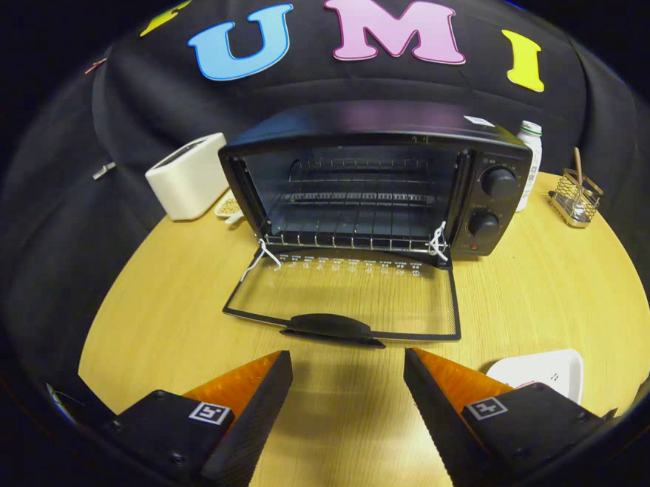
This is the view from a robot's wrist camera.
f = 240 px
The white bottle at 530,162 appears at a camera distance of 164 millimetres.
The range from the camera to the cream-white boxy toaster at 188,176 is 433 millimetres.
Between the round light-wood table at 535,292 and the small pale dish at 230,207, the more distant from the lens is the small pale dish.
